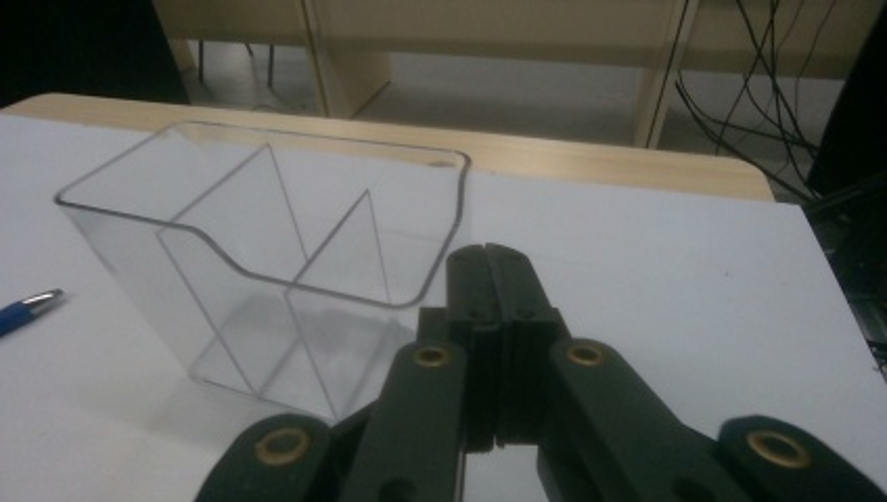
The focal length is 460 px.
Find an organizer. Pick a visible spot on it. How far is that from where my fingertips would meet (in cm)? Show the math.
Where the fingertips would meet: at (479, 277), depth: about 11.2 cm
Organizer: at (273, 235), depth: about 20.8 cm
Ahead = object depth - fingertip depth = 20.8 - 11.2 = 9.6 cm
Right of the fingertips: about -8.7 cm
Down from the fingertips: about -1.4 cm
Total distance = sqrt(ahead^2 + right^2 + down^2) = sqrt(9.6^2 + (-8.7)^2 + (-1.4)^2) = 13.0 cm
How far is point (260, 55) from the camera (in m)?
2.623
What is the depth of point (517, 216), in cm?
29.9
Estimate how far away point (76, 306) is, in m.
0.254
